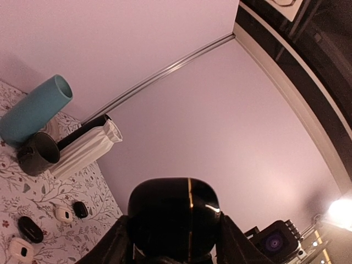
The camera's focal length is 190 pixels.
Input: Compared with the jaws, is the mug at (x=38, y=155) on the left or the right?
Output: Left.
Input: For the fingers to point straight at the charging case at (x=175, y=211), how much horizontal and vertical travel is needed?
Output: 0.0 inches to the right, 0.9 inches up.
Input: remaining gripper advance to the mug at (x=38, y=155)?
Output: Around 8.9 inches.
